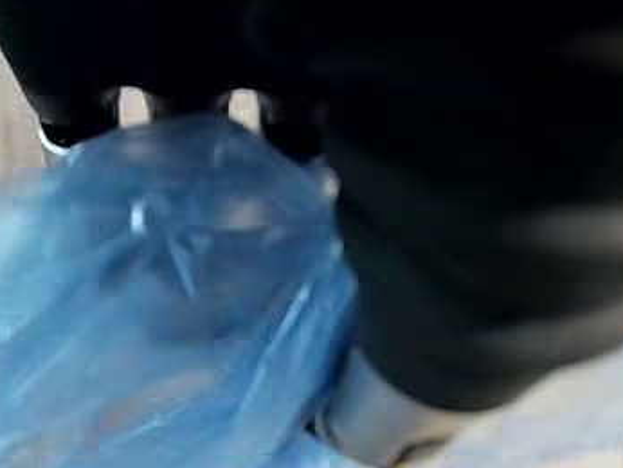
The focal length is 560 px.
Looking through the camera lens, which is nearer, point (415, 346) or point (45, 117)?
point (415, 346)

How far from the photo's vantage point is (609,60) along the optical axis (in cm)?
4.5

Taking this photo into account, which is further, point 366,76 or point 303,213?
point 303,213

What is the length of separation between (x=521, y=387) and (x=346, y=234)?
0.106 ft

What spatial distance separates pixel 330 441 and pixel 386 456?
1.8cm

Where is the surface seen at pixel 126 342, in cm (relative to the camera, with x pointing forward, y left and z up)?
(12.7, 4.3, -2.5)

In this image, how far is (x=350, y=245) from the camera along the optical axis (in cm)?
6.8

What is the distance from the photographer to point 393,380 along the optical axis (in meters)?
0.084

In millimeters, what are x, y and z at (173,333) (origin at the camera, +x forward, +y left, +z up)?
(125, 32, -23)

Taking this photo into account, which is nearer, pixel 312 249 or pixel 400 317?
pixel 400 317

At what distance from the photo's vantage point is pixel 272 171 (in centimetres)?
12.0

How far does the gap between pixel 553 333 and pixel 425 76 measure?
28 mm

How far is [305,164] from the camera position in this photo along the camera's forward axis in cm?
12.2

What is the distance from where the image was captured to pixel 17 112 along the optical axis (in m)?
0.820

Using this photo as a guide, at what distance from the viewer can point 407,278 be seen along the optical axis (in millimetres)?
62

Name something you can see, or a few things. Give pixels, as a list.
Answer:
- bag [56, 402]

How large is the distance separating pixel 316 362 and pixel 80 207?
74 mm

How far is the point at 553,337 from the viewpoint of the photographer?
58 mm
